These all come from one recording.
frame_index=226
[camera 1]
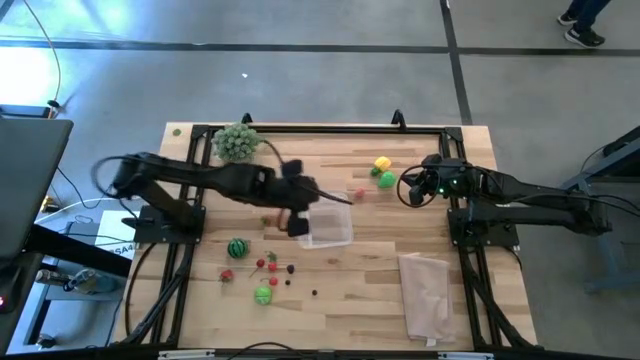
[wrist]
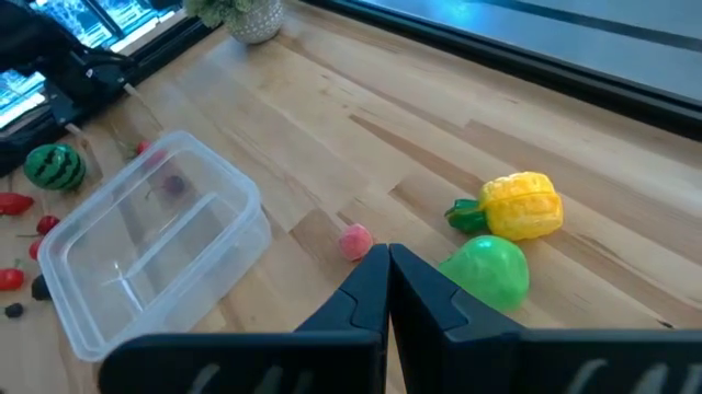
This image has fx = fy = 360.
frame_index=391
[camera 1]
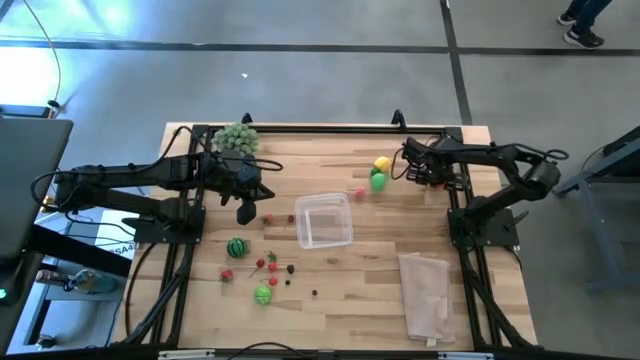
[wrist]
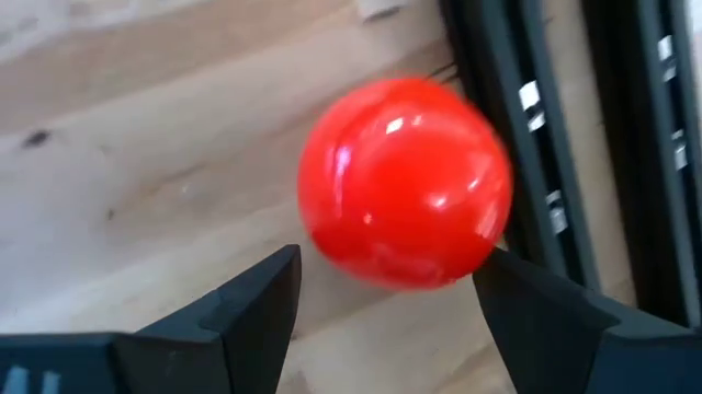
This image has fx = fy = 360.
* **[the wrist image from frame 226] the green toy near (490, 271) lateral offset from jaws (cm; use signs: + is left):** -7
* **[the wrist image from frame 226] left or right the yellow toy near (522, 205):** right
